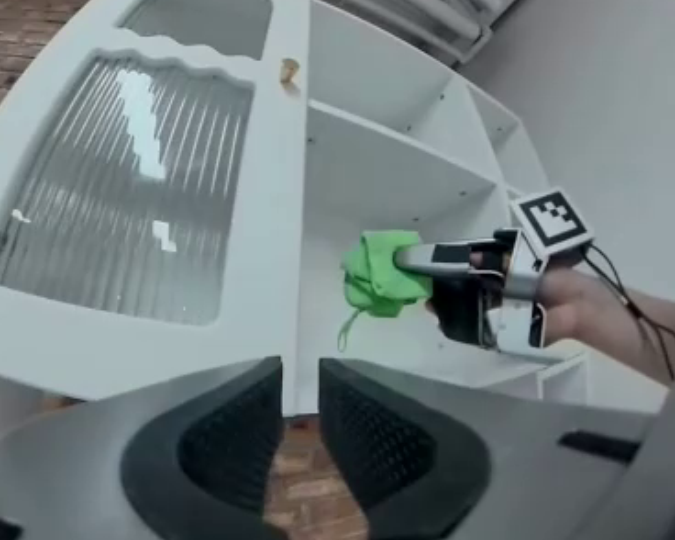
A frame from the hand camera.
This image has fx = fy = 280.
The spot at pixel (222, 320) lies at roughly 0.185 m from the camera.
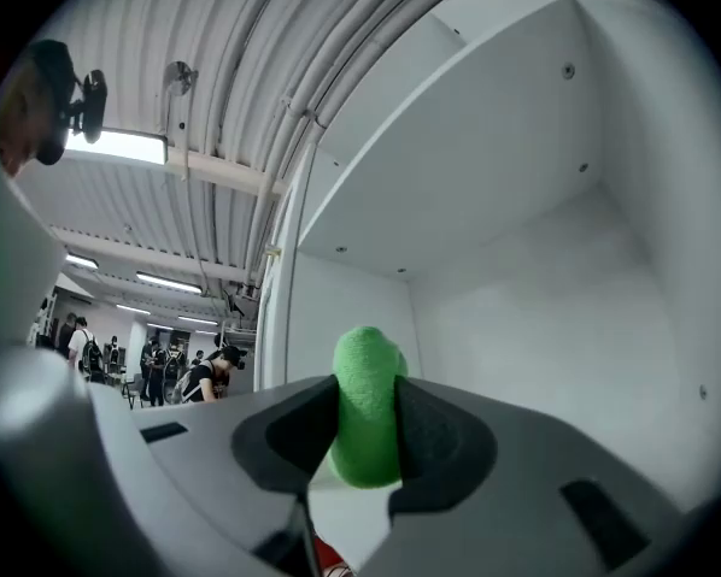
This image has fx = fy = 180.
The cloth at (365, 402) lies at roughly 0.086 m from the camera.
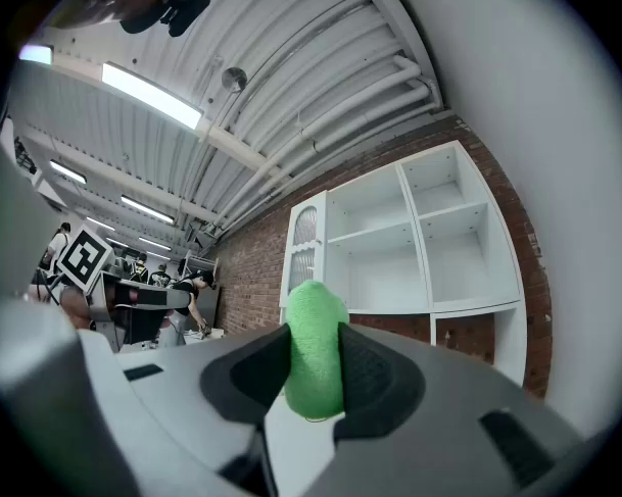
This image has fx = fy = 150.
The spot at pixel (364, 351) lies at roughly 0.072 m from the camera.
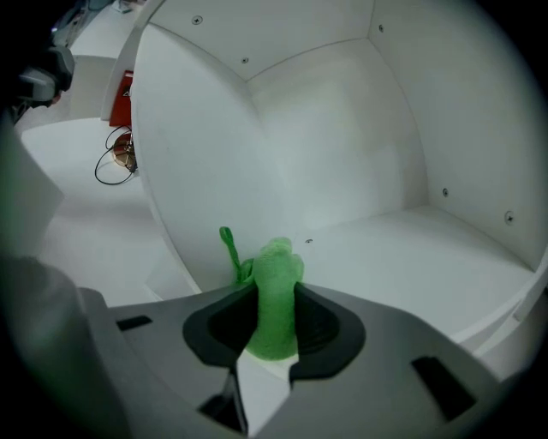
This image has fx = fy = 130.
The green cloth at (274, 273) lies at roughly 0.097 m from the camera.
